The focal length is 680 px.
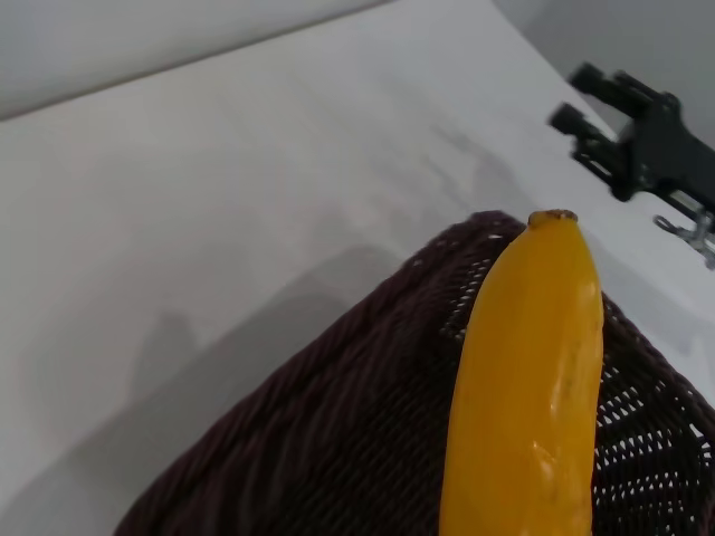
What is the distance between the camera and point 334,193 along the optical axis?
1.771 feet

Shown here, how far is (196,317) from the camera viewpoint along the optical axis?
0.421 meters

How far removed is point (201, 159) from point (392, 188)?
17.0cm

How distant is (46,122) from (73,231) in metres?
0.077

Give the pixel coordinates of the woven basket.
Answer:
(336,437)

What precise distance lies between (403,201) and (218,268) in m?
0.195

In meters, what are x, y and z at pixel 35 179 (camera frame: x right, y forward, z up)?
(-0.191, 0.418, 0.056)

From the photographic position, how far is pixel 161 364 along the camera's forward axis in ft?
1.296

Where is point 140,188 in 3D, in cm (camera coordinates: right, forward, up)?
(-13.7, 44.7, 5.4)

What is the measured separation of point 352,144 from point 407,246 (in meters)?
0.106

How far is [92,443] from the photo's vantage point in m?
0.356

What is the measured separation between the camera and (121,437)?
36.4cm

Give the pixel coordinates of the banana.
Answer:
[525,381]

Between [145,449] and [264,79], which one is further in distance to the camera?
[264,79]

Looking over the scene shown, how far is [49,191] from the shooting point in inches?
16.53

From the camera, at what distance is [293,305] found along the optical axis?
0.462 m

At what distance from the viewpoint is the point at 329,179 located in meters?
0.545

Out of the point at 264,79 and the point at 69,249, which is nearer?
the point at 69,249
